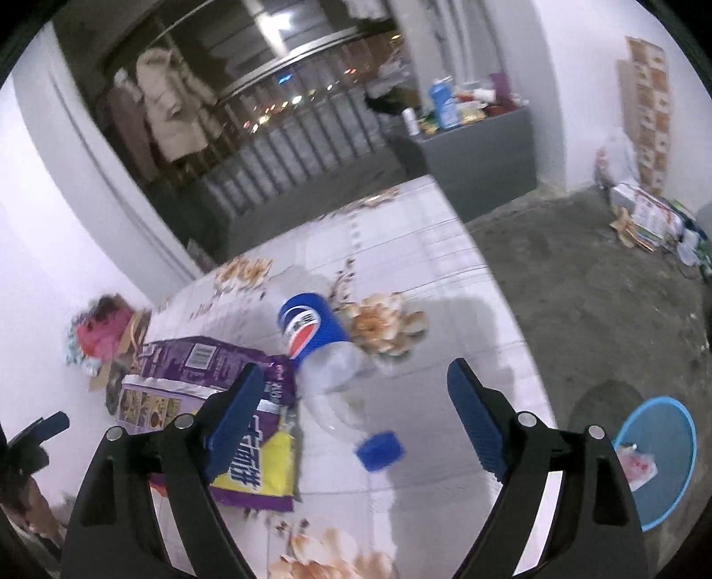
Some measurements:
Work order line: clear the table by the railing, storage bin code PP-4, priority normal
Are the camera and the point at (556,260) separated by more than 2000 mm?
Nope
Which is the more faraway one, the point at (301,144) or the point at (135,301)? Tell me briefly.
The point at (301,144) is deeper.
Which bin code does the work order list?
The work order lists bin code PP-4.
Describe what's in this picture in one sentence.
A gripper reaches over a table with a floral cloth, where a clear plastic bottle with a blue Pepsi label lies next to a purple and yellow packet.
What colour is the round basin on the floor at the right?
Light blue
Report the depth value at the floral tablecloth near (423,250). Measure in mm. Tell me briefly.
It's roughly 336 mm from the lens.
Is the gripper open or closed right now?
The gripper is open.
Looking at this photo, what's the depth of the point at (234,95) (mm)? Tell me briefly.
1632 mm from the camera.
